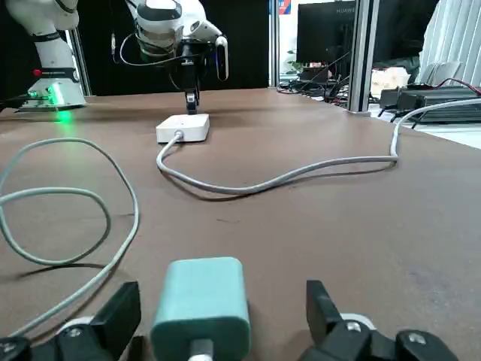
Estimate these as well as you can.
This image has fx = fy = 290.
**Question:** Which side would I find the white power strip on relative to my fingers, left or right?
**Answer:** left

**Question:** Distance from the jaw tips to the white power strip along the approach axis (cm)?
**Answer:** 38.1

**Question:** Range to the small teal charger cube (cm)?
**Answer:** 12.6

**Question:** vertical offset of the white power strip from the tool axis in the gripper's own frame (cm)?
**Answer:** up: 11.1

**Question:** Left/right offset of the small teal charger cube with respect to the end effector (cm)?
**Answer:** left: 0.8

